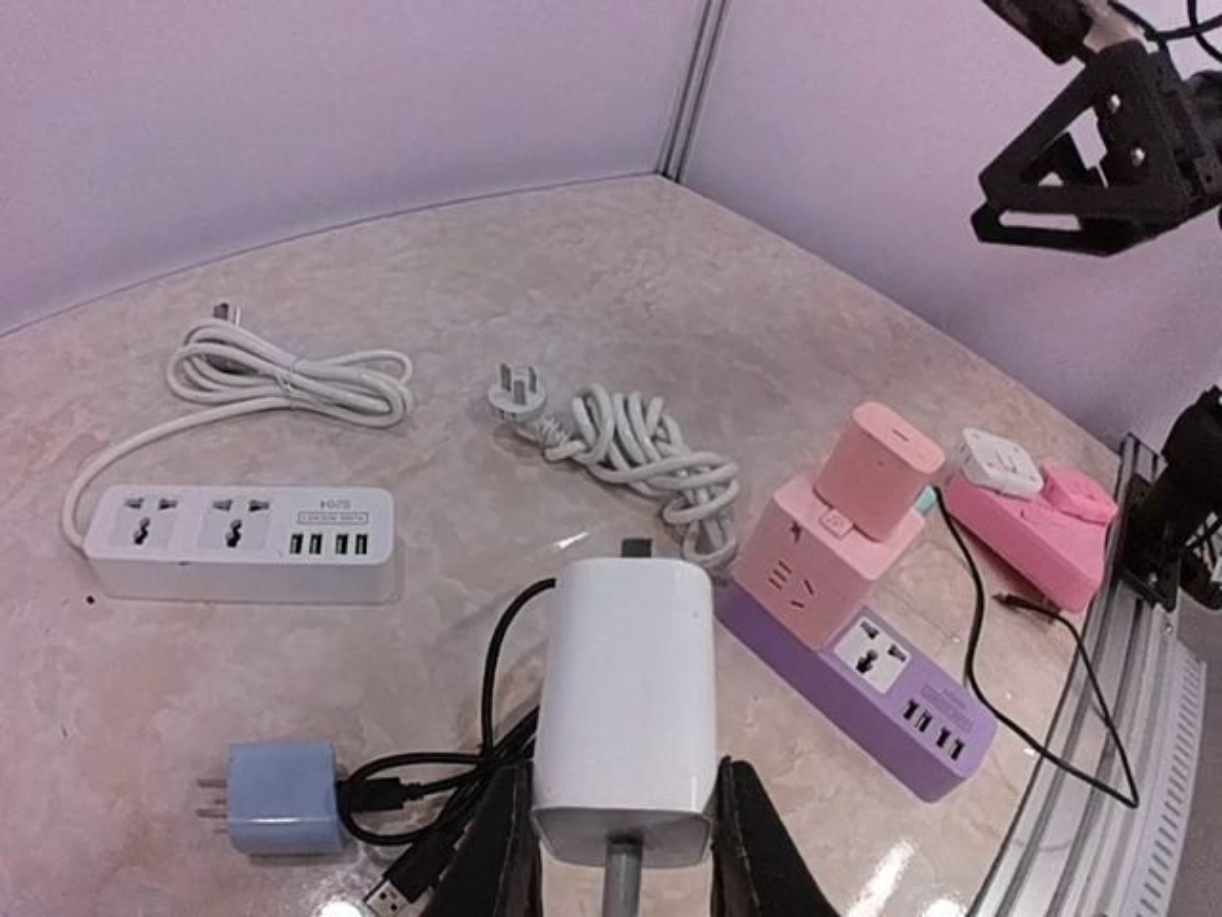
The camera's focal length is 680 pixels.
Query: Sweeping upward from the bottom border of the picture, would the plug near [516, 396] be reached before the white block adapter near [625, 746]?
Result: no
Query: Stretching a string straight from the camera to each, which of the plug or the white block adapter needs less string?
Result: the white block adapter
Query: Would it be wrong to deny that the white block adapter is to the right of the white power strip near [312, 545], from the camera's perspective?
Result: yes
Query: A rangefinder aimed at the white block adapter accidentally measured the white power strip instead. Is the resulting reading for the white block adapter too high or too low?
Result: too high
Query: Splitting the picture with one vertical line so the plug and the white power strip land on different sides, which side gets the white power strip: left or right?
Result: left
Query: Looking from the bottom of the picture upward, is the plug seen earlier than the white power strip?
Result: no
